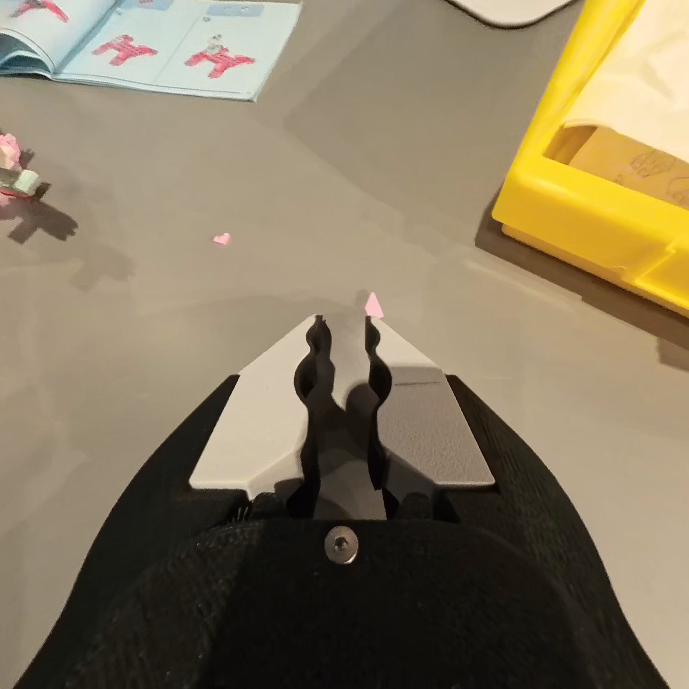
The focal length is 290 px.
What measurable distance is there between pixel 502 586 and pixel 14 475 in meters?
0.222

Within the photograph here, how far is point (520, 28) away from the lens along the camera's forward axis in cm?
22.5

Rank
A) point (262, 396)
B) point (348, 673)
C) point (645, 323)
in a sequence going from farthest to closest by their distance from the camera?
point (645, 323)
point (262, 396)
point (348, 673)

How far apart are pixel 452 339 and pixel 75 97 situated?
14.40 inches

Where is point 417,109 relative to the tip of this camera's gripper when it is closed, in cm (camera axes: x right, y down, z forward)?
(5.3, -15.5, 5.4)

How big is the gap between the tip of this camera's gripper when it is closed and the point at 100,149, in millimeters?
243

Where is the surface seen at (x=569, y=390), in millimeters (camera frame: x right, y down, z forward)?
(109, 22, 140)

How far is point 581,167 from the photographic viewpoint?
13.7cm

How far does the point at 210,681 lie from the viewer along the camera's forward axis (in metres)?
0.037

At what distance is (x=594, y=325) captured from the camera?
0.148 metres

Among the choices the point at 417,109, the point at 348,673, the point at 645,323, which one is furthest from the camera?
the point at 417,109

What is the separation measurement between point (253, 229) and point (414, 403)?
0.518 ft

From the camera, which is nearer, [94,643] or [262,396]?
[94,643]

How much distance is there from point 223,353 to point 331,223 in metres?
0.103

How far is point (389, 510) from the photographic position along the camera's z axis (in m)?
0.130

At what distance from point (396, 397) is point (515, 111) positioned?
23.2cm

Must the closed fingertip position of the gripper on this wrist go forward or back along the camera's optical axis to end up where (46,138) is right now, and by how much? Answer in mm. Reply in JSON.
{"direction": "forward", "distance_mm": 79}

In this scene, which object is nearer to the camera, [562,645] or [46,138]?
[562,645]

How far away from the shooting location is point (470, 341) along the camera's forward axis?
0.152m

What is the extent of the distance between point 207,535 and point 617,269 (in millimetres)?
174

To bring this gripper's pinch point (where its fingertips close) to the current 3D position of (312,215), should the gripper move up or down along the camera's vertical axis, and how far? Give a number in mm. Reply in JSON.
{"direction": "up", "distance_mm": 69}

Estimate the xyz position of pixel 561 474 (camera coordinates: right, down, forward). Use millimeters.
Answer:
(97, 58, 129)

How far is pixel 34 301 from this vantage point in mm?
183

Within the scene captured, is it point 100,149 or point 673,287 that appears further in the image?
point 100,149

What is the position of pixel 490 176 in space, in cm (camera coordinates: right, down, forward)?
(9.3, -10.7, 18.3)

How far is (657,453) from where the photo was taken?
128 mm

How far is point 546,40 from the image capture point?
21.8cm
